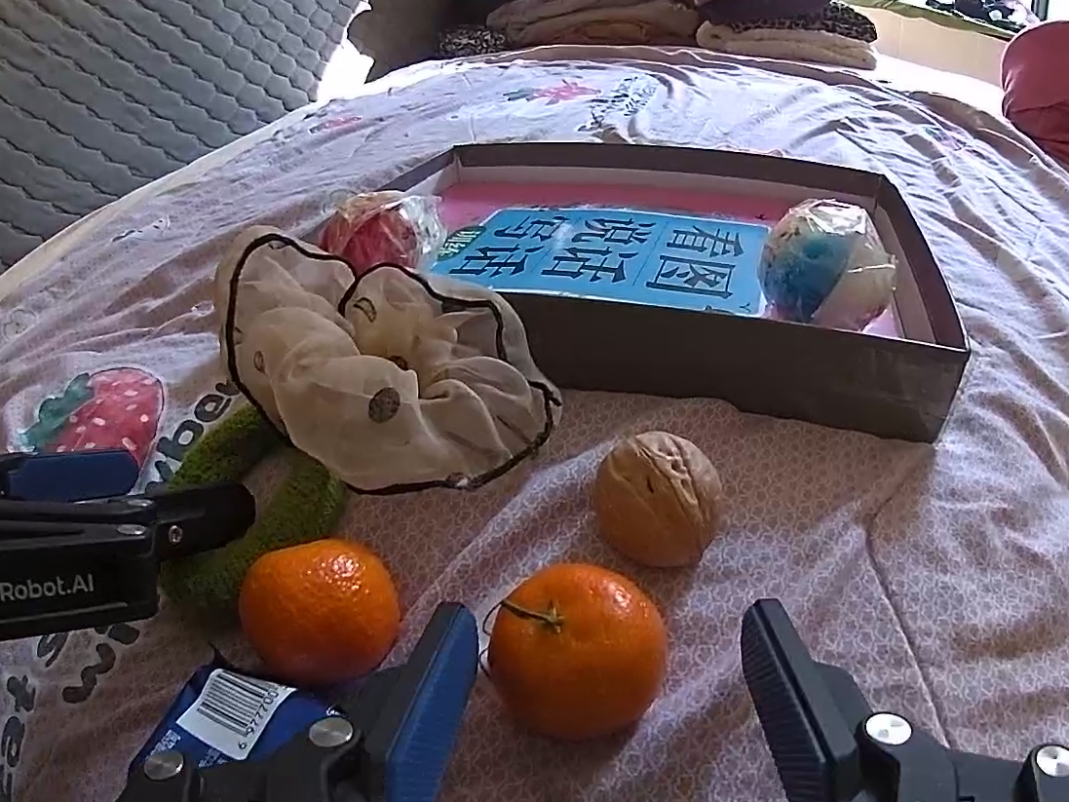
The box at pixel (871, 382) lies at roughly 0.181m from the camera.
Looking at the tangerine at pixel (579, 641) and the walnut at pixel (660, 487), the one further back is the walnut.
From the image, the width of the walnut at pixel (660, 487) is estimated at 0.032m.
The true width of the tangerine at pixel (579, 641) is 0.036m.
